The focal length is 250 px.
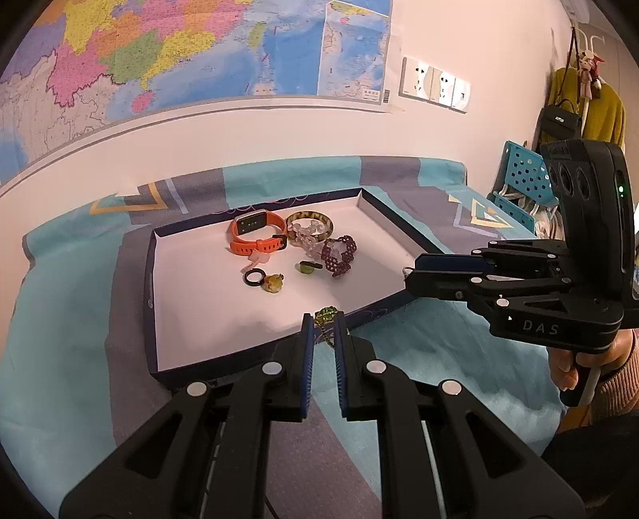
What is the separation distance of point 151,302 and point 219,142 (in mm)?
265

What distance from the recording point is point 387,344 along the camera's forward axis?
0.198 metres

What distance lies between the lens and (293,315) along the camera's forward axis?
0.694 ft

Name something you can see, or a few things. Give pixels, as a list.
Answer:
- fine gold chain [326, 317]

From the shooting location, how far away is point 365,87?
1.192 ft

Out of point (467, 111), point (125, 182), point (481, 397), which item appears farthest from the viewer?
point (467, 111)

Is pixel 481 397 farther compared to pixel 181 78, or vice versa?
pixel 181 78

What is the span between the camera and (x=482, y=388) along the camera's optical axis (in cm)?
16.1

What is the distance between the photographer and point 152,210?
31.7cm

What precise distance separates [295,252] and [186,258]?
12.7cm

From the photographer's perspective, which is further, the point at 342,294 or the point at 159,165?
the point at 159,165

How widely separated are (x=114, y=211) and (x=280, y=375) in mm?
390

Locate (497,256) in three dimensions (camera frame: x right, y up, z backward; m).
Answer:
(0.131, 0.001, -0.148)

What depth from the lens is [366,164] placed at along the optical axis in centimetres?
45.1

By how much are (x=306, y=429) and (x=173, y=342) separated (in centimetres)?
12.8

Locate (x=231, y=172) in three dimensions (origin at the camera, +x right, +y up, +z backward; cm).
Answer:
(-14.2, 13.4, -35.2)

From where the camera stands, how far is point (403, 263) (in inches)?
11.08

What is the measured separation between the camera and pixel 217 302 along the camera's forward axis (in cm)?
21.1
